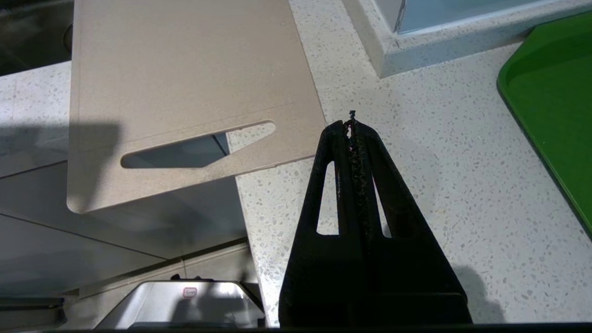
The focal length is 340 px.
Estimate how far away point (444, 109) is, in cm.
33.8
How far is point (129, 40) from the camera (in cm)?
37.3
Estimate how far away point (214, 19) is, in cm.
38.4
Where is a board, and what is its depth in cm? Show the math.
Location: (189, 60)
Opposite edges: (71, 84), (314, 84)
Size in the image = 314 - 71 = 243 px
True size ≈ 25.0 cm
Distance = focal length · true size / size in the image = 340 · 25.0 / 243 = 35.0 cm
